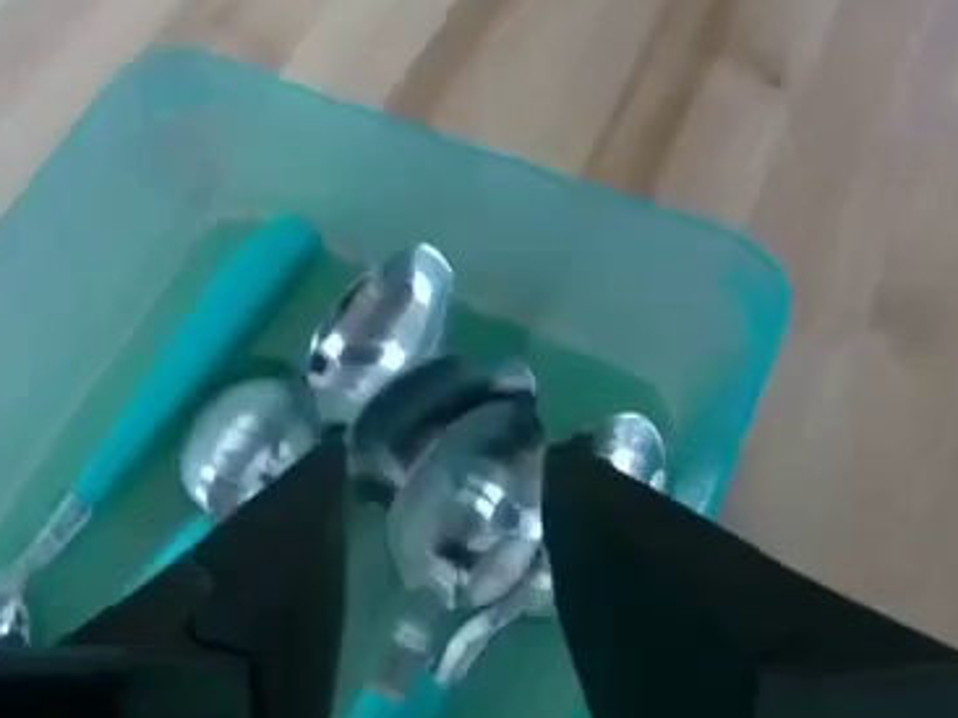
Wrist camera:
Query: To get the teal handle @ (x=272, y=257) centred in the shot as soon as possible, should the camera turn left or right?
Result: left
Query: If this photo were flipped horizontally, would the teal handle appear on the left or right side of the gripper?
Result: right
